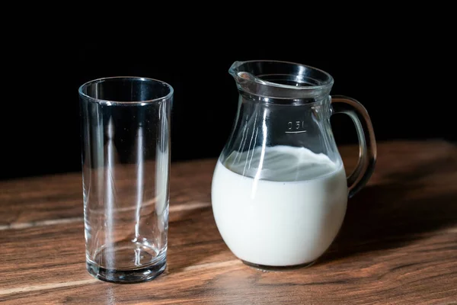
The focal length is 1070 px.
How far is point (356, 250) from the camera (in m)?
0.823
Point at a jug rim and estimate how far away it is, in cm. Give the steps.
Location: (260, 81)
Opposite edges: (228, 69), (333, 81)
Apparent size = sqrt((333 - 228)**2 + (81 - 69)**2) = 106 px
True size ~ 7.5 cm
Depth = focal length * true size / apparent size = 1070 * 7.5 / 106 = 75.7 cm
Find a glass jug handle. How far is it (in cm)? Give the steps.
Location: (363, 140)
Opposite edges: (351, 97), (364, 185)
Apparent size = sqrt((364 - 351)**2 + (185 - 97)**2) = 89 px
True size ~ 6.7 cm
Depth = focal length * true size / apparent size = 1070 * 6.7 / 89 = 80.6 cm
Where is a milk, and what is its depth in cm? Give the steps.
Location: (279, 203)
Opposite edges: (213, 207), (346, 202)
Apparent size = sqrt((346 - 213)**2 + (207 - 202)**2) = 133 px
True size ~ 9.5 cm
Depth = focal length * true size / apparent size = 1070 * 9.5 / 133 = 76.4 cm
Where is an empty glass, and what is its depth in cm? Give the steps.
Location: (125, 176)
Opposite edges: (125, 77), (126, 281)
Apparent size = sqrt((126 - 125)**2 + (281 - 77)**2) = 204 px
True size ~ 14.5 cm
Depth = focal length * true size / apparent size = 1070 * 14.5 / 204 = 76.1 cm
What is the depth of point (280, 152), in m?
0.765
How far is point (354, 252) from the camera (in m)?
0.819
